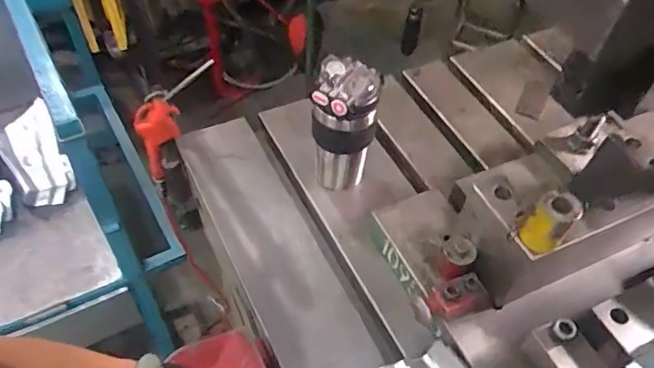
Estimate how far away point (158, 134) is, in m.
0.774
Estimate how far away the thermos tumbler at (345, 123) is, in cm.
67.7
